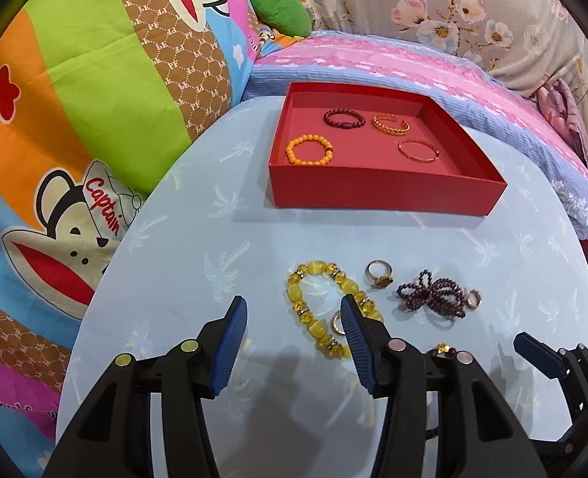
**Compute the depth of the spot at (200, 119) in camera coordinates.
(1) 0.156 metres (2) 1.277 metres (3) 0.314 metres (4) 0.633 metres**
3

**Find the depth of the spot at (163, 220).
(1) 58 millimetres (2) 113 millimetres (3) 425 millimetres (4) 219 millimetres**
4

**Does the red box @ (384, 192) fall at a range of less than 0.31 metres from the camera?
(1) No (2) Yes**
2

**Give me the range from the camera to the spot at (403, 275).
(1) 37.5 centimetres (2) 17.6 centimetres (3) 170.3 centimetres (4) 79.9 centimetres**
2

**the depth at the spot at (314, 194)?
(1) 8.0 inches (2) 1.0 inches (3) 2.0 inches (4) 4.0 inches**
1

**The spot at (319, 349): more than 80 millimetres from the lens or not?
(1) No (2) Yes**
2

